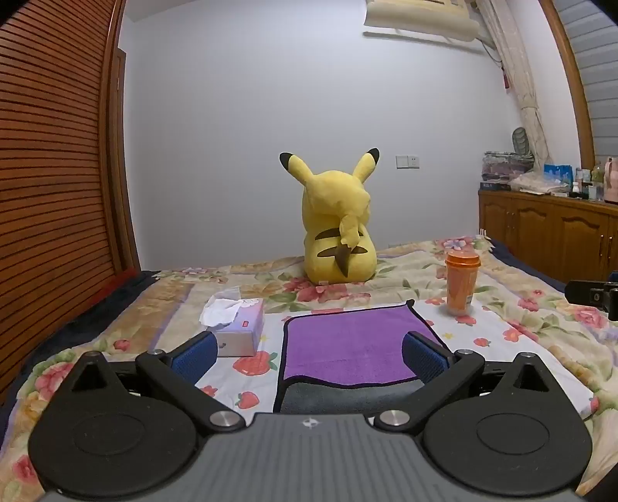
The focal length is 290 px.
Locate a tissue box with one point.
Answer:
(239, 328)

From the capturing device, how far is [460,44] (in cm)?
152.2

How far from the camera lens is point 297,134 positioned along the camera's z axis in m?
1.699

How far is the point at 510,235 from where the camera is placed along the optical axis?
1.542m

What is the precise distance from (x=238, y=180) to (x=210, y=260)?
1.879ft

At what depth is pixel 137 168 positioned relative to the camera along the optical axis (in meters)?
1.661

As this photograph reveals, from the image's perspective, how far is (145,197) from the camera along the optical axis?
5.647 ft

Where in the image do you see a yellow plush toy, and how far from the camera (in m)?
(336,231), 0.865 m

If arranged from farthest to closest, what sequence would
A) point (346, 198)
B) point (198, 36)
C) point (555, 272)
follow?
point (198, 36)
point (555, 272)
point (346, 198)

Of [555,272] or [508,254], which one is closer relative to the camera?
[508,254]

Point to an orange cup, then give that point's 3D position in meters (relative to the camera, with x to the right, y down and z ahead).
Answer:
[461, 284], at (0.316, 0.035, 0.553)

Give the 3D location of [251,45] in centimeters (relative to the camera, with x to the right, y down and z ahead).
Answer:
(-41.7, -151.3, 149.2)

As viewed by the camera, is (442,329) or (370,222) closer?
(442,329)

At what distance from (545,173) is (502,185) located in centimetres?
33.7

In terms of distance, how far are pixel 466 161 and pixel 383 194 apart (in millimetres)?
709

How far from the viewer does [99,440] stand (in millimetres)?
41

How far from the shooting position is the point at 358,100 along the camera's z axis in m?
1.657

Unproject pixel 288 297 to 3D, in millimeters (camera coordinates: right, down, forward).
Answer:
(-69, 85, 810)

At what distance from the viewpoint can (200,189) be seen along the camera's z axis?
1.743 m

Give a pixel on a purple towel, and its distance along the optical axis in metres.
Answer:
(352,343), 0.515 metres

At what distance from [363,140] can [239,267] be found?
1207mm
